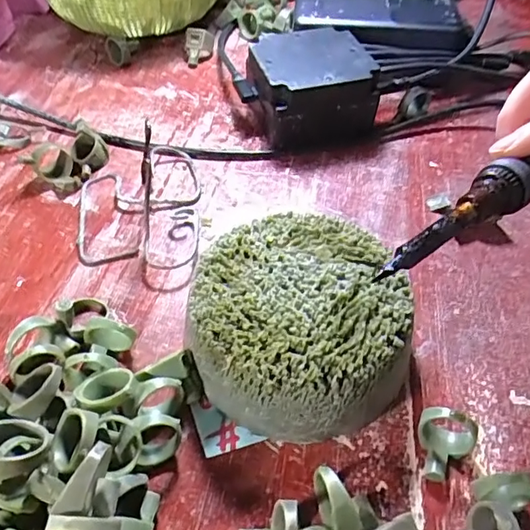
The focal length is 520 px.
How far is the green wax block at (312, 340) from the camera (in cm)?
24.9
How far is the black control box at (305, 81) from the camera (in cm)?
37.8
